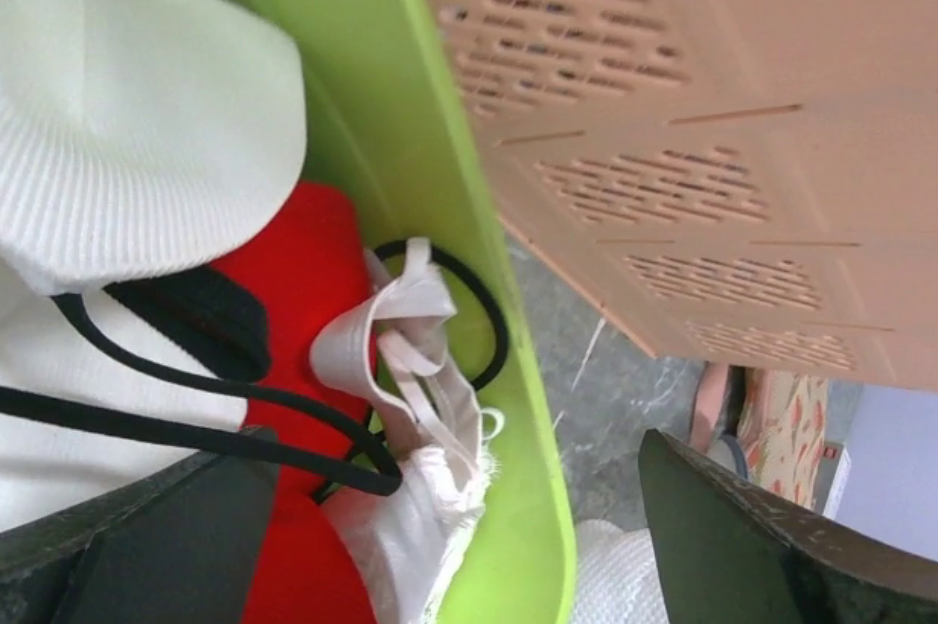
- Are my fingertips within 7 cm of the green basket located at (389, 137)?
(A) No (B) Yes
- A
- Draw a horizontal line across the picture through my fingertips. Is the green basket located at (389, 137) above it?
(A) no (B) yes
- B
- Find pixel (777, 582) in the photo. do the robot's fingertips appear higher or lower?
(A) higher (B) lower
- A
